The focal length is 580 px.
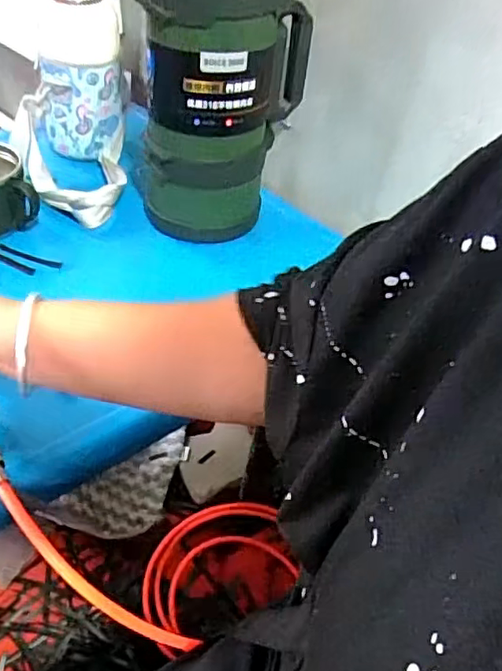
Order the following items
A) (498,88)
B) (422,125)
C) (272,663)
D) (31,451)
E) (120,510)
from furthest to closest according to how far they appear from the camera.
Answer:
1. (120,510)
2. (422,125)
3. (498,88)
4. (31,451)
5. (272,663)

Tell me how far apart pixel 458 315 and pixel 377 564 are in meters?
0.097

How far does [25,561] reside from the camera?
0.883 m

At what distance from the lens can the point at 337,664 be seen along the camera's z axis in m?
0.218

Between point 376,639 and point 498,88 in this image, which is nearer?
point 376,639

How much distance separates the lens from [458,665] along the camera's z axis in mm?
171

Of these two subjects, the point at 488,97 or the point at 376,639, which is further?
the point at 488,97

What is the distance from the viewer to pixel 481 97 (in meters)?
0.613

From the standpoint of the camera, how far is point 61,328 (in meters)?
0.375

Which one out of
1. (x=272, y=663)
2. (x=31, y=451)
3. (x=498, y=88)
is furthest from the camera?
(x=498, y=88)

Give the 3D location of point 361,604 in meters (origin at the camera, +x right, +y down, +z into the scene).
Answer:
(0.041, 0.101, 0.220)

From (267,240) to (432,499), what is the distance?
1.841ft

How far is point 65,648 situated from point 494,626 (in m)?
0.808

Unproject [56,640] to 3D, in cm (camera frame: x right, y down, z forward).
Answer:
(-28.3, 44.1, 81.2)

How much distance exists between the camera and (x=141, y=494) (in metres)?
1.002

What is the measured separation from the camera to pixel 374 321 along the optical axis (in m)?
0.279

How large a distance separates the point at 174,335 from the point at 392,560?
0.709ft

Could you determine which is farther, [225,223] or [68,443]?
[225,223]

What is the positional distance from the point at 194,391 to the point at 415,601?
231mm

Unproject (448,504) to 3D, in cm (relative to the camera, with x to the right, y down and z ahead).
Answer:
(6.6, 5.8, 20.2)

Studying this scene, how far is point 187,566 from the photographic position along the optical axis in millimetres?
930

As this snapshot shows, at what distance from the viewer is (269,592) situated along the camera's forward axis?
3.098ft

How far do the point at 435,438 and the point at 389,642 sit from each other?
0.071 metres
